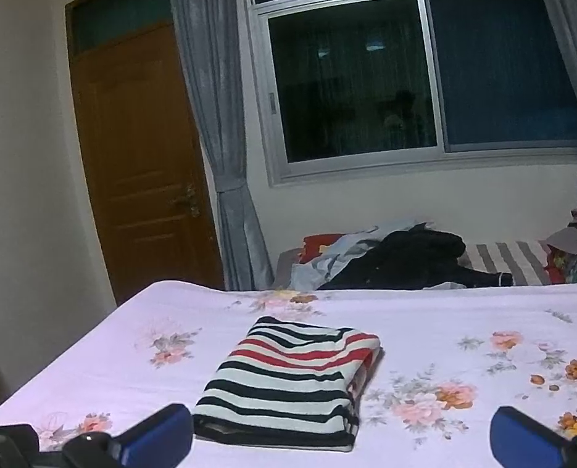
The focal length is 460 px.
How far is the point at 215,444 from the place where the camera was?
0.550 m

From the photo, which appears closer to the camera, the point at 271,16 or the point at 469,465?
the point at 469,465

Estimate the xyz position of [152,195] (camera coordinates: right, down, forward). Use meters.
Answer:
(-0.800, -0.242, 2.635)

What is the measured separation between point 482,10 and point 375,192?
1112 millimetres

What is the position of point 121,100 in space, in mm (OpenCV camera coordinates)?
(-1002, -818, 2556)

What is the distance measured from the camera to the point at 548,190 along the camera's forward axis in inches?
79.55

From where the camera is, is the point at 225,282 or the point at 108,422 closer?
the point at 108,422

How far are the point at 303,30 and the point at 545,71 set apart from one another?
4.096 ft

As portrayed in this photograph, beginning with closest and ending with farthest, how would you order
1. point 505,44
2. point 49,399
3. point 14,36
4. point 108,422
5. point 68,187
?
point 108,422 → point 49,399 → point 505,44 → point 14,36 → point 68,187

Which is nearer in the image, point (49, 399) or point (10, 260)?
point (49, 399)

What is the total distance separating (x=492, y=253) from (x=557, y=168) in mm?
589

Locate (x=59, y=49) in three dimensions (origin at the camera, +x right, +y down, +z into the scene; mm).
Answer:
(-1511, -1243, 2579)

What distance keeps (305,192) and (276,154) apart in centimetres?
25.6

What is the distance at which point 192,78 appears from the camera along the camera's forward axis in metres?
2.238

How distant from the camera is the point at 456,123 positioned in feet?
7.088

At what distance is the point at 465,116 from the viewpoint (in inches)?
84.21

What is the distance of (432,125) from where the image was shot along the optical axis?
2.200 meters

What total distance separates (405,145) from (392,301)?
59.94 inches

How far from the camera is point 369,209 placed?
2.303 metres

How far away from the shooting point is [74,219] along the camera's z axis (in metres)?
2.782

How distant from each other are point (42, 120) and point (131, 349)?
2296 millimetres

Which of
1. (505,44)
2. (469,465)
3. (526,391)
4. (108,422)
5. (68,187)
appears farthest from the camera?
(68,187)

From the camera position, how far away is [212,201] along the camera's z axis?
2520mm
